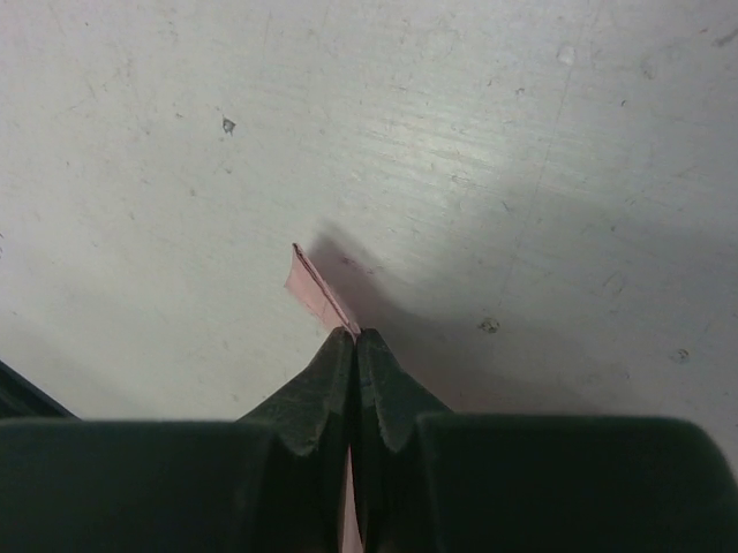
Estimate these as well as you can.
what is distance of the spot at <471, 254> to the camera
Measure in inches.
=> about 5.0 in
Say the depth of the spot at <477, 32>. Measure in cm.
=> about 10.4 cm
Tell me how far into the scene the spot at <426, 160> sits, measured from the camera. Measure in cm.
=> about 12.2 cm
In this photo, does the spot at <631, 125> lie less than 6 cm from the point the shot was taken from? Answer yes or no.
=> no
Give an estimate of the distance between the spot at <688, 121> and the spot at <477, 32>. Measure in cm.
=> about 4.4 cm
